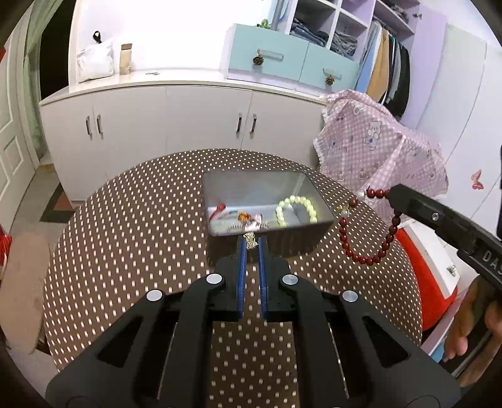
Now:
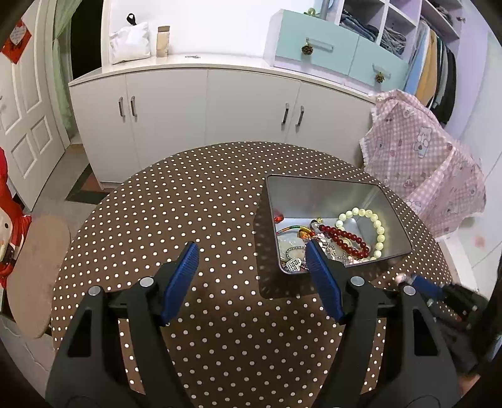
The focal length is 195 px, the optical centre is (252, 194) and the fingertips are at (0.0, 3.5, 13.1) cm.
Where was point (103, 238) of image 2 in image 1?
[79, 245]
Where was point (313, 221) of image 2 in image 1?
[252, 208]
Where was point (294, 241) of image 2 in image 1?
[233, 223]
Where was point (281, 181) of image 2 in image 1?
[216, 175]
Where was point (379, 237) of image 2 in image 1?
[312, 218]
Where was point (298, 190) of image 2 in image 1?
[231, 182]
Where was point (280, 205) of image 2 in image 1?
[220, 196]
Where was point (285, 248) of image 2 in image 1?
[225, 228]
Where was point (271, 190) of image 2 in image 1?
[206, 182]
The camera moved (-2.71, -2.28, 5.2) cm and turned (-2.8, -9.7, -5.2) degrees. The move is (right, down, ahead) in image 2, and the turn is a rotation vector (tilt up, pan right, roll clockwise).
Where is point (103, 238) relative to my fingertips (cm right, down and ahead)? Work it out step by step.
Same point in image 1: (79, 245)
Lens distortion: too large to triangulate
Estimated depth ~ 16.4 cm
Right of the camera ~ -16.3 cm
Down from the camera ~ 4.8 cm
From the fingertips = (right, down, depth) - fingertips = (-16.3, 4.8, 16.4) - (0.0, 3.5, 13.1) = (-16.3, 1.3, 3.3) cm
Between the fingers? no
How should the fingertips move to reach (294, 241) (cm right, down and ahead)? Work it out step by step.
Same point in image 1: (233, 223)
Lens distortion: too large to triangulate
Estimated depth ~ 19.5 cm
Right of the camera ~ 4.4 cm
Down from the camera ~ 4.9 cm
From the fingertips = (right, down, depth) - fingertips = (4.4, 4.9, 19.5) - (0.0, 3.5, 13.1) = (4.4, 1.4, 6.4) cm
Between the fingers? no
